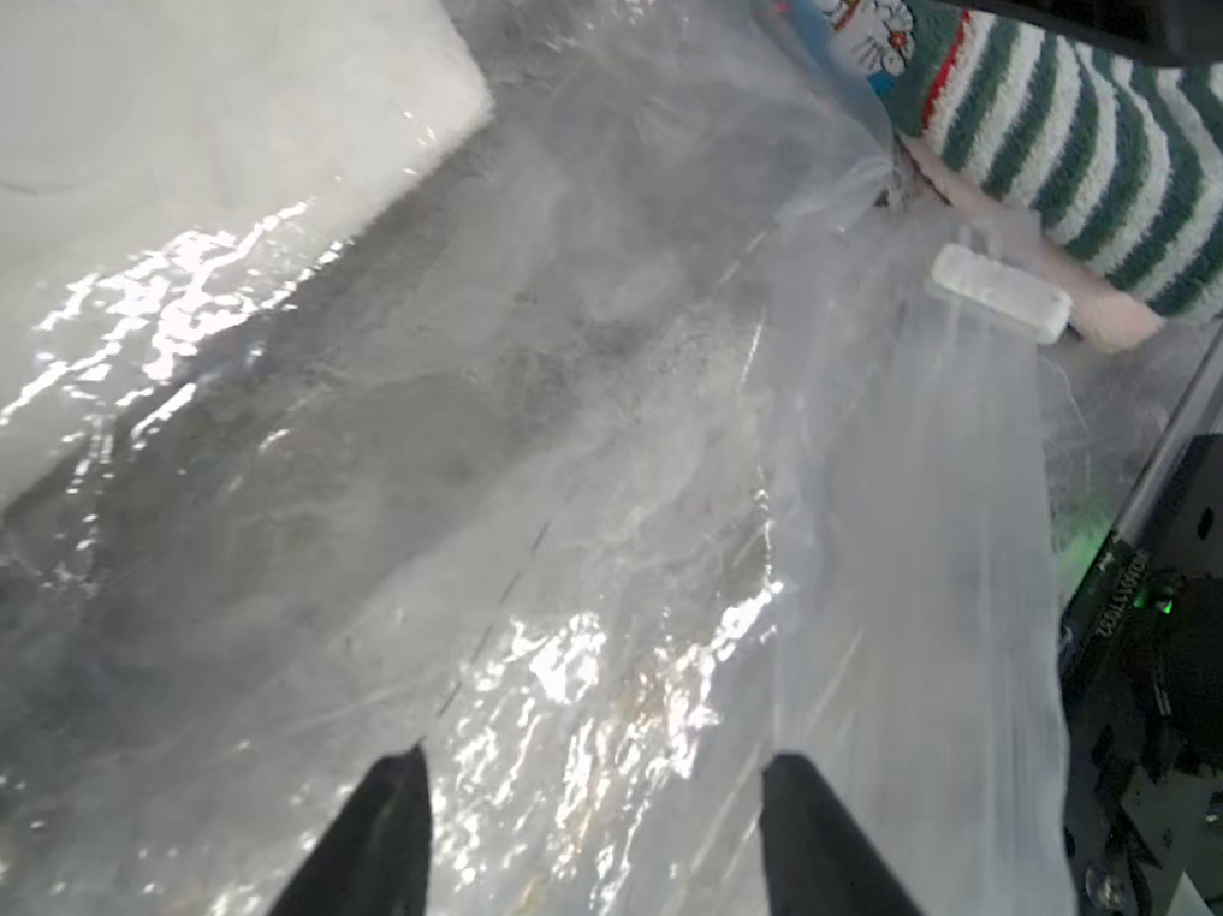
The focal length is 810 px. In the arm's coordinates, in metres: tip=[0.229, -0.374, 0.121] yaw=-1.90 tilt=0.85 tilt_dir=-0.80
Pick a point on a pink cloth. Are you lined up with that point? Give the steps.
Pink cloth: pixel (1110, 323)
Where the gripper would land if lowered straight down: (391, 705)
Error right in the picture ≈ 0.254 m
Error up in the picture ≈ 0.114 m
Picture right, in the arm's axes = (cos(yaw), sin(yaw)) = (cos(-1.90), sin(-1.90)) = (-0.323, -0.946)
Picture up, in the arm's axes = (-sin(yaw), cos(yaw)) = (0.946, -0.323)
Move = error right * picture right + error up * picture up = 0.254 * (-0.323, -0.946) + 0.114 * (0.946, -0.323) = (0.026, -0.277) m
Target = tip + move = (0.229, -0.374) + (0.026, -0.277) = (0.255, -0.651) m
Distance to move = sqrt(0.026^2 + (-0.277)^2) = 0.278 m
Lined up (within 0.02 m)? 0.278 >= 0.02, so no
